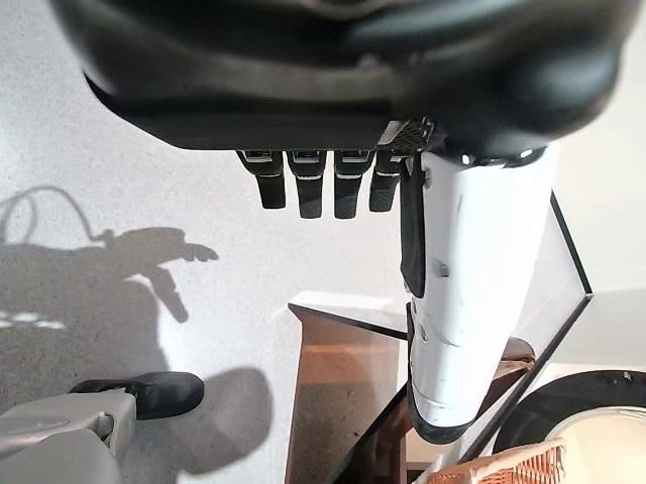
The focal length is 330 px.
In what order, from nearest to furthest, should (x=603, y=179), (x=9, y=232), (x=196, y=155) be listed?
(x=9, y=232), (x=196, y=155), (x=603, y=179)

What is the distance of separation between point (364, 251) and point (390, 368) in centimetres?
30.6

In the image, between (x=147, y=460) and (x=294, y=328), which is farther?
(x=294, y=328)

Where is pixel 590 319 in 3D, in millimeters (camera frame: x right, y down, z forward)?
(1122, 361, 1423)

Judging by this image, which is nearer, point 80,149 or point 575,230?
point 80,149

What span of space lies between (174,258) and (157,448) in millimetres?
301

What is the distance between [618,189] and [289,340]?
1554 mm

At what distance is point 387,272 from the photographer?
0.917 metres

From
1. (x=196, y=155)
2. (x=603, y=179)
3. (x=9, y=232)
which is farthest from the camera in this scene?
(x=603, y=179)

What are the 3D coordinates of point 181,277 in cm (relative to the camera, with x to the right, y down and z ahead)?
(-27.1, 7.5, 58.7)

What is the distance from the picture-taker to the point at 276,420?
24.87 inches

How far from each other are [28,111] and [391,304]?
836 mm

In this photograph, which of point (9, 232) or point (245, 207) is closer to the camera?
point (9, 232)

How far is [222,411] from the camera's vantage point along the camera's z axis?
577 mm

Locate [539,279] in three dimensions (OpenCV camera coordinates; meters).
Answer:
(0.885, 0.187, 1.404)

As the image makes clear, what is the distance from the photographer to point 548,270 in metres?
1.468

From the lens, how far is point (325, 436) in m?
0.688

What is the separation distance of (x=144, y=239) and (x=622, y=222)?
5.953 feet

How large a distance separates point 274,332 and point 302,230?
240mm

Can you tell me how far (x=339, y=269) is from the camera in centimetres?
81.2

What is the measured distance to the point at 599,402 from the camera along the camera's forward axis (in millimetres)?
562

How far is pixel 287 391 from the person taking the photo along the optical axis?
2.156ft

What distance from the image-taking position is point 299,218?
0.775m
